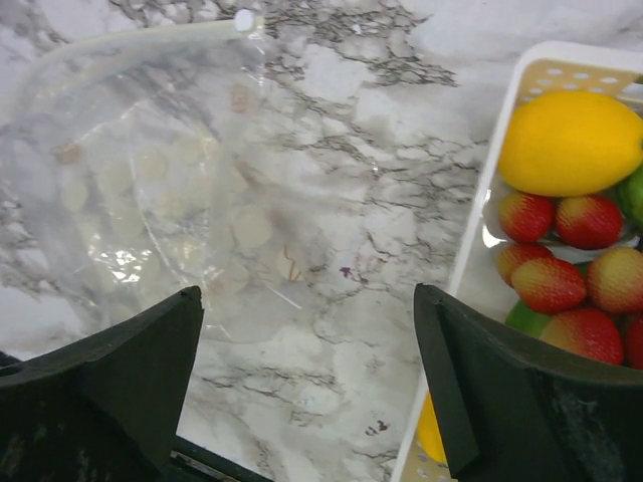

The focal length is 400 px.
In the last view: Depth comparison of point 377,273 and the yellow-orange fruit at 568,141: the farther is point 377,273.
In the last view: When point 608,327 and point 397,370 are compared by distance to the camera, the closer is point 608,327.
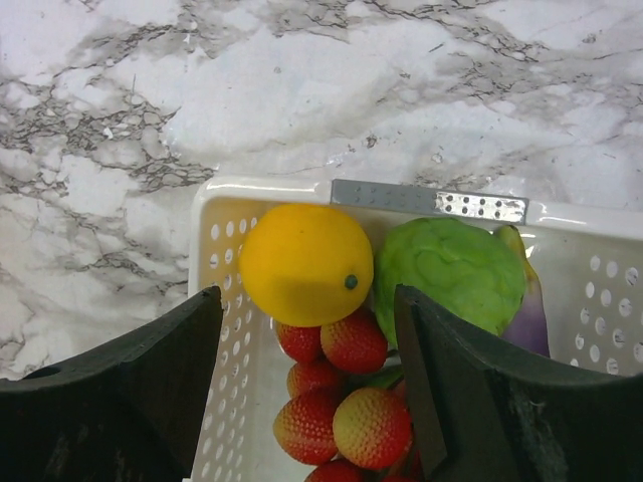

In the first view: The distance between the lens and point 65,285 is 39 centimeters.
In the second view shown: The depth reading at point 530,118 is 23 centimeters.
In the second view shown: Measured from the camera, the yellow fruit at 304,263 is 18 centimeters away.
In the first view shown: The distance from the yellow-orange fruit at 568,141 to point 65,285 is 44 centimeters.
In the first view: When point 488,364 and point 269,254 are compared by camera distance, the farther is point 269,254.
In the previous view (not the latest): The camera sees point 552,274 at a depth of 23 centimeters.
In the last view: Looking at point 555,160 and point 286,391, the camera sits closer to point 555,160.
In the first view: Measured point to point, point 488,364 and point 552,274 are 18 centimeters apart.
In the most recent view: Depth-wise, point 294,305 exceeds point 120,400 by 11 centimeters.
